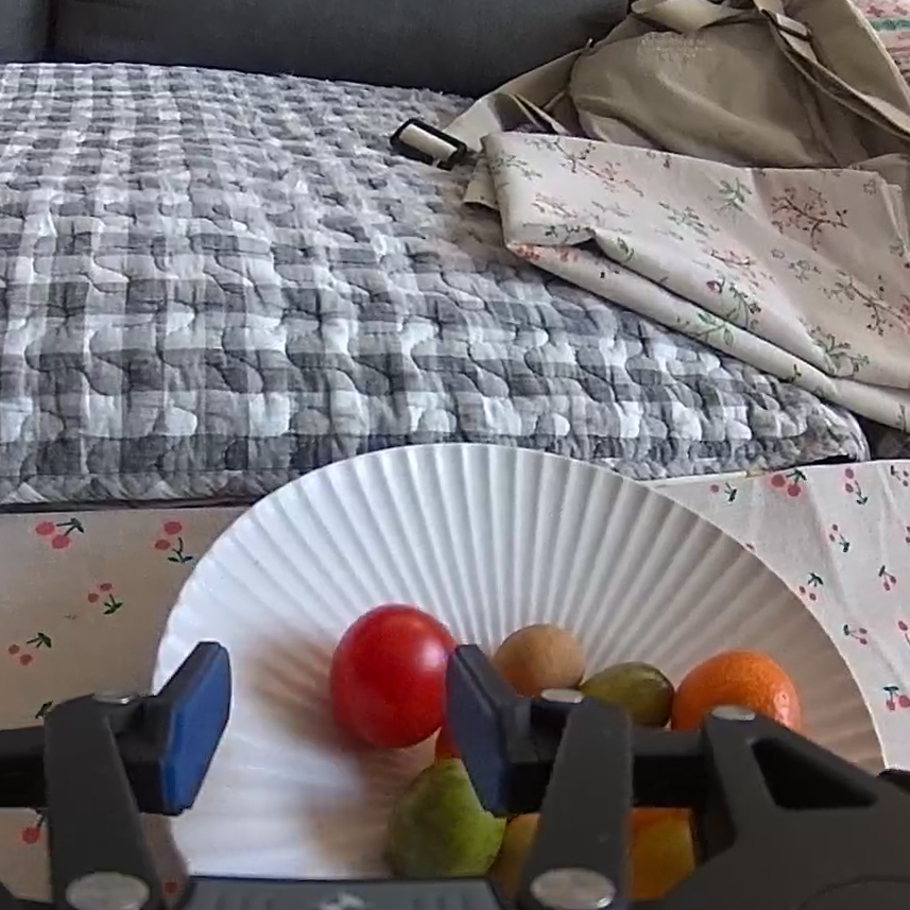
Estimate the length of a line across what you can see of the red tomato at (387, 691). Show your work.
Real size ≈ 3.7 cm
Edge pixels: (379, 745), (400, 606)
Size in the image = √((400 − 379)² + (745 − 606)²) = 141 px
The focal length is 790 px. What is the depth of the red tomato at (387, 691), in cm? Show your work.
Distance = focal length × real size ÷ size in the image = 790 × 3.7 ÷ 141 = 20.7 cm
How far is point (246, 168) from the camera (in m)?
0.421
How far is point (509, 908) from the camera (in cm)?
5.9
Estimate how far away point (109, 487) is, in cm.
28.4
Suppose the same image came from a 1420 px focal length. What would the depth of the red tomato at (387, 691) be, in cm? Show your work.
Distance = focal length × real size ÷ size in the image = 1420 × 3.7 ÷ 141 = 37.3 cm
